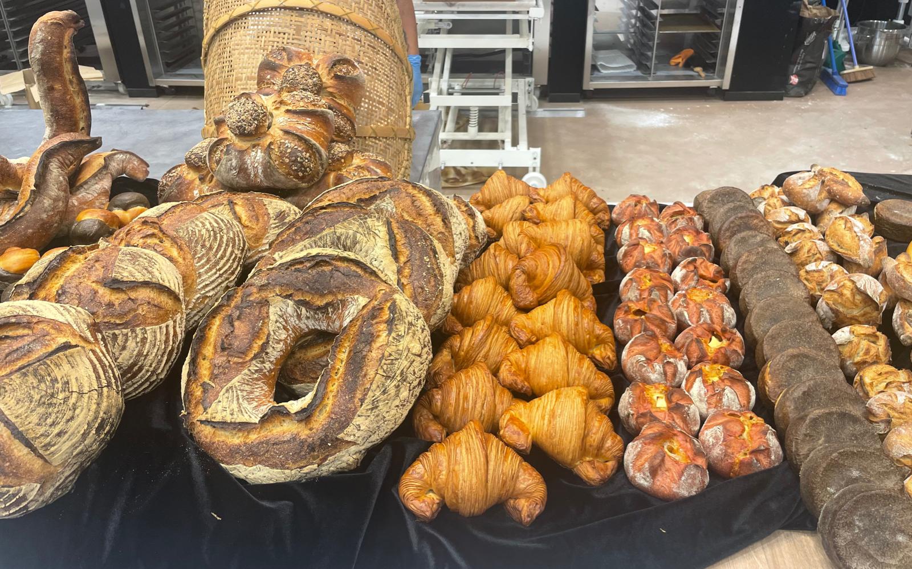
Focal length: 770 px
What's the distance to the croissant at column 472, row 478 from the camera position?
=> 779 millimeters.
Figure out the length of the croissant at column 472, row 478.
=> 145 millimeters.
